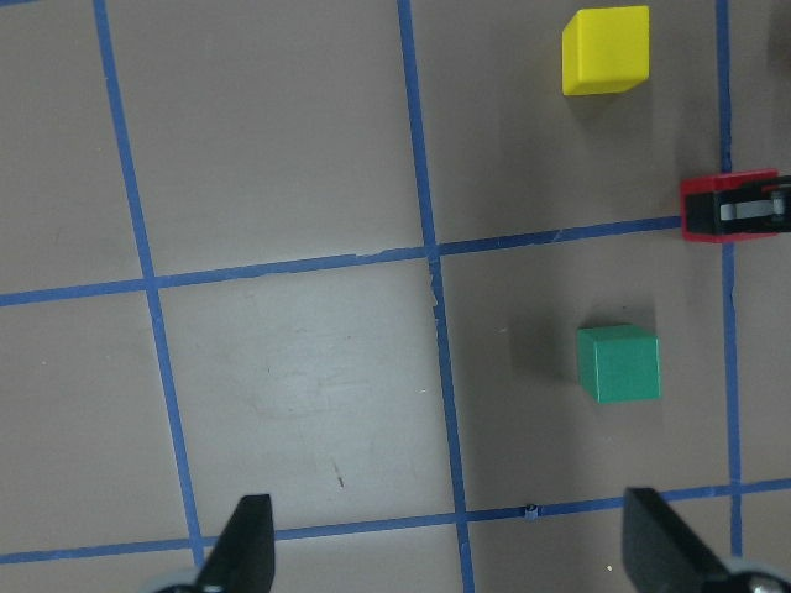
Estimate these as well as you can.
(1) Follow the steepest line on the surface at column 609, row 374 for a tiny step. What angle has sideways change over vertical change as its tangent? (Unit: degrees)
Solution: 87°.
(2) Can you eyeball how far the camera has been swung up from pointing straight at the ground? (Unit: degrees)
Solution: 9°.
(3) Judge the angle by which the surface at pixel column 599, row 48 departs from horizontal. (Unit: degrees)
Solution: 1°.
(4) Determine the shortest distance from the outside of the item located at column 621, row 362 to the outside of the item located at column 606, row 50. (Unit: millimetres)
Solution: 181mm.
